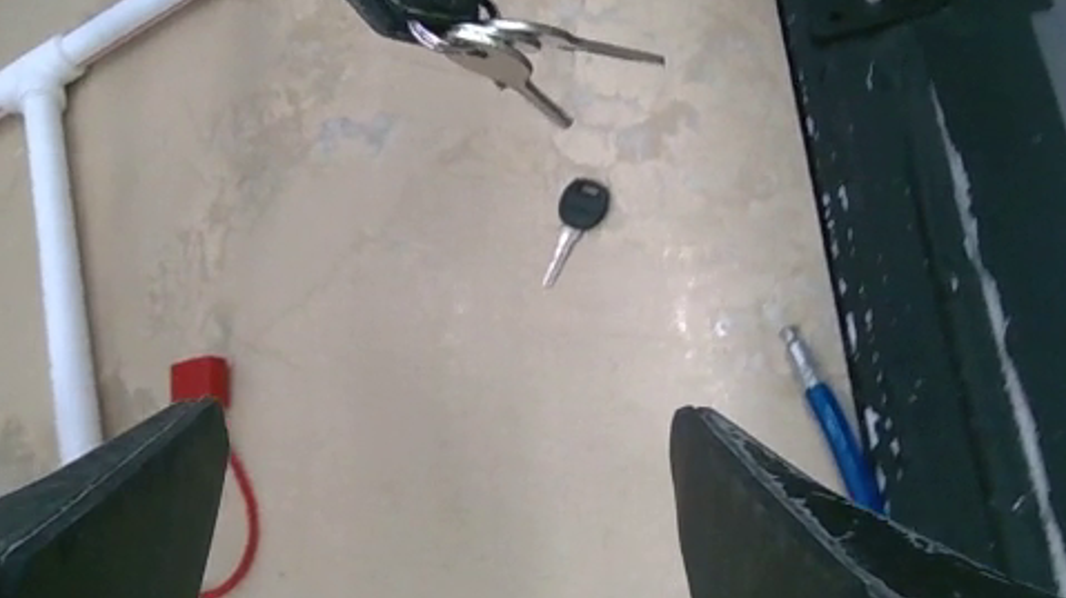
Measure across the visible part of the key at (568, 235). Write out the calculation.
True span ≈ 6.3 cm
Edges: (543, 285), (595, 182)
Span in pixels = √((595 - 543)² + (285 - 182)²) = 115 px
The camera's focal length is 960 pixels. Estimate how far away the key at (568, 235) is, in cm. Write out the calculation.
Depth = focal length × true span / span in pixels = 960 × 6.3 / 115 = 52.6 cm
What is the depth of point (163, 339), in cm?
60.3
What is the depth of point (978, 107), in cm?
45.6
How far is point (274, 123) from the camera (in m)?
0.636
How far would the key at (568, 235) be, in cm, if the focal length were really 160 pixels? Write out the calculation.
Depth = focal length × true span / span in pixels = 160 × 6.3 / 115 = 8.8 cm
